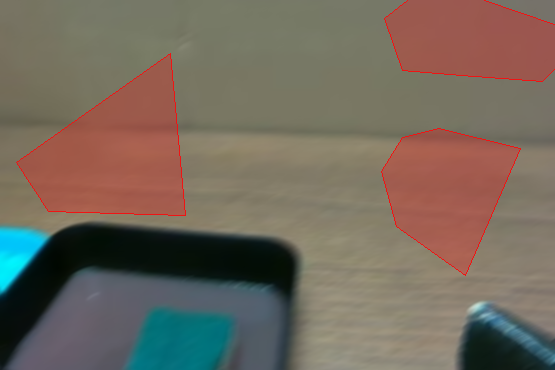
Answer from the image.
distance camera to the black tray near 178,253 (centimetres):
37.6
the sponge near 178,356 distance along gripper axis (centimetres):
13.3
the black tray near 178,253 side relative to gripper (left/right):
left
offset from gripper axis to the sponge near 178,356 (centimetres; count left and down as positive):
[2.4, 15.2]
